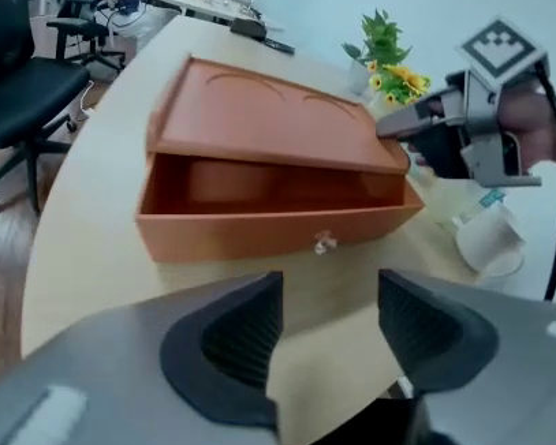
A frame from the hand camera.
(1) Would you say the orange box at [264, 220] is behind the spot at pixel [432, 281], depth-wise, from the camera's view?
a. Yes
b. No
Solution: a.
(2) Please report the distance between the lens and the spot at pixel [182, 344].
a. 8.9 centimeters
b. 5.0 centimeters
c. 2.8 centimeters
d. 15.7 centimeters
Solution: b.
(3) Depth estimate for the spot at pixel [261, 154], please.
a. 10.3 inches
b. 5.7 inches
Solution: b.
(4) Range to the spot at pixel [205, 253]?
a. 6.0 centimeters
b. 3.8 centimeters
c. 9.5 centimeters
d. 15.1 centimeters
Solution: d.
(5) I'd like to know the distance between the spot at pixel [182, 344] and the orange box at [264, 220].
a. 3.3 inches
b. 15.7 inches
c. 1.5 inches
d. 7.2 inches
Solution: a.
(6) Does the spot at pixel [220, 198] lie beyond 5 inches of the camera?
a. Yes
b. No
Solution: a.
